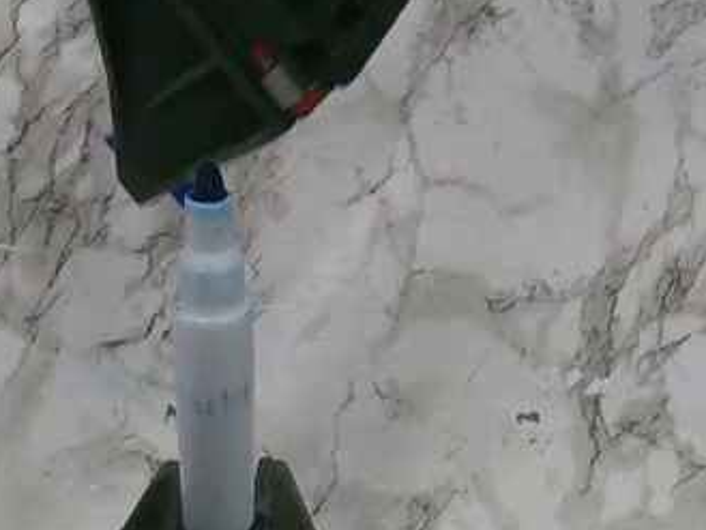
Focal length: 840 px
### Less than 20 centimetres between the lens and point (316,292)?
no

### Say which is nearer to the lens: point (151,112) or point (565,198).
point (151,112)

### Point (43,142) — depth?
32.5 centimetres

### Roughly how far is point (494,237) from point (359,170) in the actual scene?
6.2 centimetres

